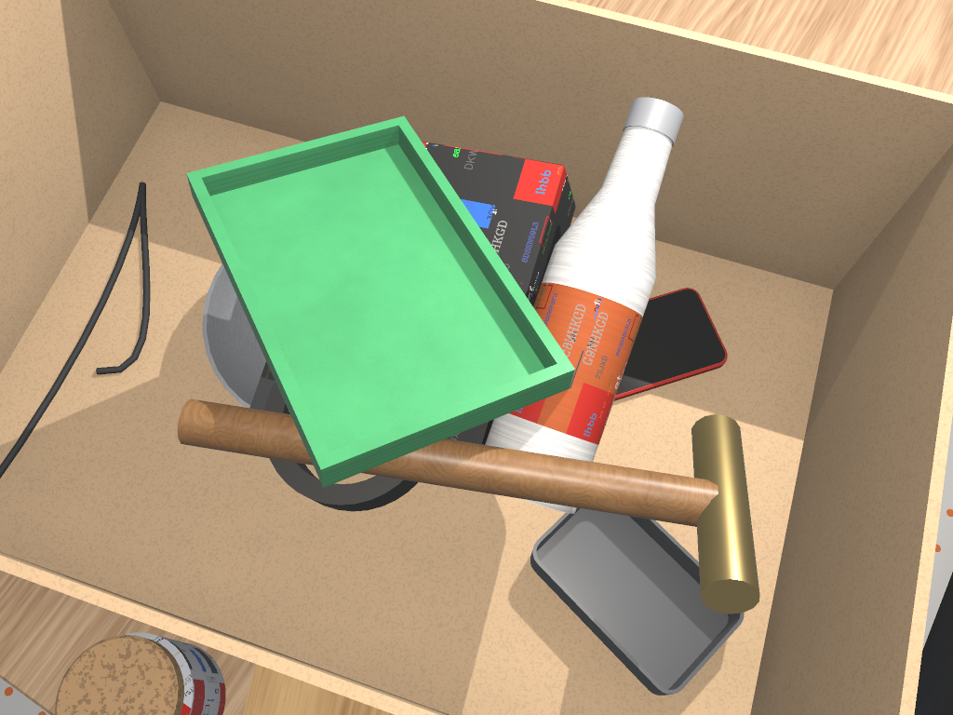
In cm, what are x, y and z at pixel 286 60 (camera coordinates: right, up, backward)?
(-14.2, 22.2, -64.3)

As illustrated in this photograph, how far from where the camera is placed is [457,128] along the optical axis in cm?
65.1

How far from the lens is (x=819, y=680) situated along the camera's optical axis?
1.508ft

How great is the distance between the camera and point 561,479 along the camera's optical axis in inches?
17.19

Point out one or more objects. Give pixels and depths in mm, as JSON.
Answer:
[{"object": "bottle", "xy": [598, 293], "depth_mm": 457}]

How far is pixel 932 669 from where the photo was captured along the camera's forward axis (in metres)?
1.09

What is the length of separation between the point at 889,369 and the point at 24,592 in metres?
0.58

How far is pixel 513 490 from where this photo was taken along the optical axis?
1.445ft

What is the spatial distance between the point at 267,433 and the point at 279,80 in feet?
1.12

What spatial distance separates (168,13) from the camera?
25.14 inches

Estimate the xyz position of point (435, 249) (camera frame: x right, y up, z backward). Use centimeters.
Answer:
(-2.4, 6.3, -50.0)

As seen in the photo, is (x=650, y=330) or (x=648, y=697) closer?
(x=648, y=697)

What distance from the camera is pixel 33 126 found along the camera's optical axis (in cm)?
61.1

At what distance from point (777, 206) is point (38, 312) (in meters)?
0.56

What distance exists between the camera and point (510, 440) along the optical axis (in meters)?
0.46

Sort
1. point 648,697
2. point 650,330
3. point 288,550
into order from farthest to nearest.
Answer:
point 650,330 > point 288,550 > point 648,697

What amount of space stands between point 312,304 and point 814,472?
0.35m

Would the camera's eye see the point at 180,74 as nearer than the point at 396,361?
No
